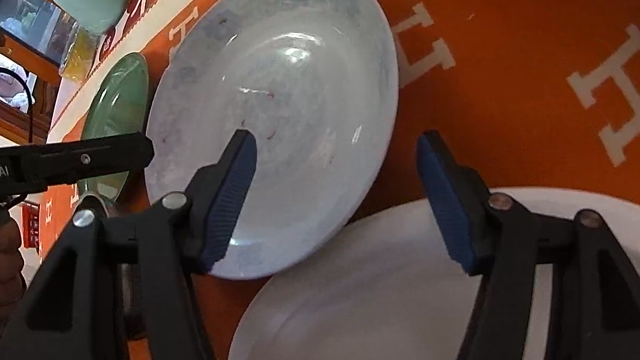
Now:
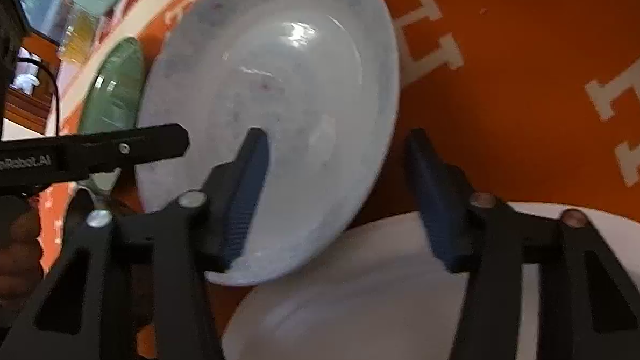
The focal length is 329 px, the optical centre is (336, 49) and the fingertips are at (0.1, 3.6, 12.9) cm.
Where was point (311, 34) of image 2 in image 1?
[314, 43]
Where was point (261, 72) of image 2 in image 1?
[267, 81]
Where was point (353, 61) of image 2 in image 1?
[355, 67]
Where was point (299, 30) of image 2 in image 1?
[303, 40]
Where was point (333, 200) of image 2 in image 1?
[338, 194]
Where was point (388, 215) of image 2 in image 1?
[386, 207]
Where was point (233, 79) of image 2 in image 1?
[239, 89]
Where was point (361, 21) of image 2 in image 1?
[361, 29]
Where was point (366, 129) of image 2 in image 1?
[366, 126]
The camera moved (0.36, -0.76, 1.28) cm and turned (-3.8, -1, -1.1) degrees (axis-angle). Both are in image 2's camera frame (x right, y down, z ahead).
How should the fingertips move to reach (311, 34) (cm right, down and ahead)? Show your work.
Match in image 1: (314, 43)
Lens distortion: small
With the camera's turn undone = (314, 43) rotated by (3.8, 1, 1.1) degrees = (320, 21)
Disparity in y = 21 − 34 = -13 px
Pixels from centre = 21 − 49 = -28 px
Depth = (focal length × move down − pixels from centre × move ahead) / disparity = (329 × (-0.76) − (-28) × 1.28) / (-13) = (-250.04 − (-35.84)) / (-13) = -214.2 / (-13) = 16.5 cm
Right of the camera = (x − centre x) × depth / focal length = (311 − 336) × 16.5 / 329 = -1.3 cm
Down from the camera = (y − centre y) × depth / focal length = (34 − 49) × 16.5 / 329 = -0.8 cm
Offset = (right, down, depth) − fingertips = (-1.3, -0.8, 16.5) − (0.1, 3.6, 12.9) = (-1.4, -4.4, 3.6) cm
If I closed now, would that point be between the fingertips? no
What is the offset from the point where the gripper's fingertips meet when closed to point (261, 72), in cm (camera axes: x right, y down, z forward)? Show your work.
Match in image 1: (267, 81)
Lens distortion: small
With the camera's turn undone = (267, 81) rotated by (3.8, 1, 1.1) degrees = (273, 58)
Disparity in y = 58 − 72 = -14 px
Pixels from centre = 58 − 49 = 9 px
Depth = (focal length × move down − pixels from centre × move ahead) / disparity = (329 × (-0.76) − 9 × 1.28) / (-14) = (-250.04 − 11.52) / (-14) = -261.56 / (-14) = 18.7 cm
Right of the camera = (x − centre x) × depth / focal length = (261 − 336) × 18.7 / 329 = -4.3 cm
Down from the camera = (y − centre y) × depth / focal length = (72 − 49) × 18.7 / 329 = 1.3 cm
Offset = (right, down, depth) − fingertips = (-4.3, 1.3, 18.7) − (0.1, 3.6, 12.9) = (-4.4, -2.3, 5.8) cm
If I closed now, would that point be between the fingertips? no
